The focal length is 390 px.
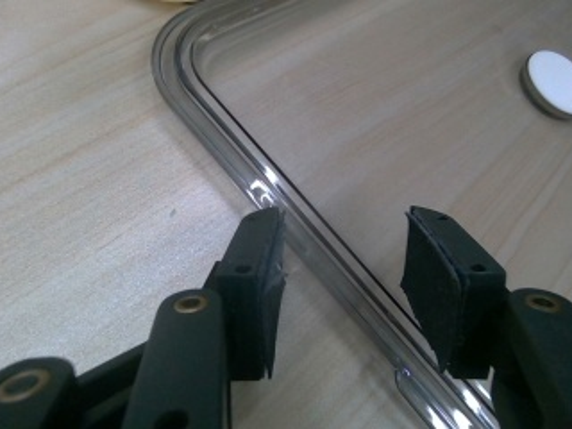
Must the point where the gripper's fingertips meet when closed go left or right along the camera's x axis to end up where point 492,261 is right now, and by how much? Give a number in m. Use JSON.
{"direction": "right", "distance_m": 0.023}

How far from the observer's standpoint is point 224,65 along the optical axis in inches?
5.38

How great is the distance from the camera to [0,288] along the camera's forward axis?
0.320 ft

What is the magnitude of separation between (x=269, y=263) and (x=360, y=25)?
4.98 inches

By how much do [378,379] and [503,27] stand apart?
179 millimetres

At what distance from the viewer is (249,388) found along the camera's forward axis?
0.330 feet

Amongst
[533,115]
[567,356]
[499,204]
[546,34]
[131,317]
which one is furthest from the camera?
[546,34]

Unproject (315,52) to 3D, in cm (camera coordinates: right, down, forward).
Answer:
(1.2, -6.2, 14.9)

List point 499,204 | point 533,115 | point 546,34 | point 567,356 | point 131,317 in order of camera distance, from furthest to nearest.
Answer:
point 546,34, point 533,115, point 499,204, point 131,317, point 567,356

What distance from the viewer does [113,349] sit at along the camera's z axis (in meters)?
0.10

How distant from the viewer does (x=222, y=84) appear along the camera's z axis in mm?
133

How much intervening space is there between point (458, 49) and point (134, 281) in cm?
16.4

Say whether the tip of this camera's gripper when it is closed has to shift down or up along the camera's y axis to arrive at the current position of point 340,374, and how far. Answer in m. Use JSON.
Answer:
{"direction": "down", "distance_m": 0.037}

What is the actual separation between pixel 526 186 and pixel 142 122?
0.472 feet

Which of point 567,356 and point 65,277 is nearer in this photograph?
point 567,356

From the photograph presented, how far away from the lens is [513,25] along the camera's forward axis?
0.19m

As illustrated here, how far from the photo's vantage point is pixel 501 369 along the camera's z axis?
0.07 metres

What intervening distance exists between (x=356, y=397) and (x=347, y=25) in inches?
5.48

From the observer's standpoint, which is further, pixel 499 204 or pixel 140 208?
pixel 499 204

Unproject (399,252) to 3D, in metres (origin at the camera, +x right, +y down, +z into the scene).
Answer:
(0.037, 0.013, 0.125)

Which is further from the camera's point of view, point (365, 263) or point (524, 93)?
point (524, 93)

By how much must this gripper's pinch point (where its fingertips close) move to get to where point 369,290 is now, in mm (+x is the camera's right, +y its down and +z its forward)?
(10, 16, 5)

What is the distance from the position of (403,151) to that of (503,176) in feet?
0.14

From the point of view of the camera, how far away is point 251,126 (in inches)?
5.13

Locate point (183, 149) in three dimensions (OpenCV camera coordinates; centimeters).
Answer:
(-3.2, -2.0, 12.2)

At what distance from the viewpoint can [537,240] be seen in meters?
0.14

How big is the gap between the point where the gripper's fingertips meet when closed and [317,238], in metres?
0.01
